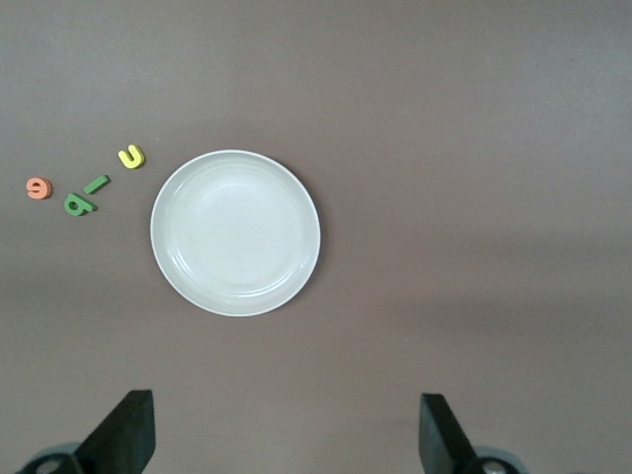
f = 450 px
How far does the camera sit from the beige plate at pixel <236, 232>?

547mm

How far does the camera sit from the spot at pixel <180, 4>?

498mm

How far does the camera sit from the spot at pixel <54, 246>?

567mm

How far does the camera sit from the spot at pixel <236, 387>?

599mm

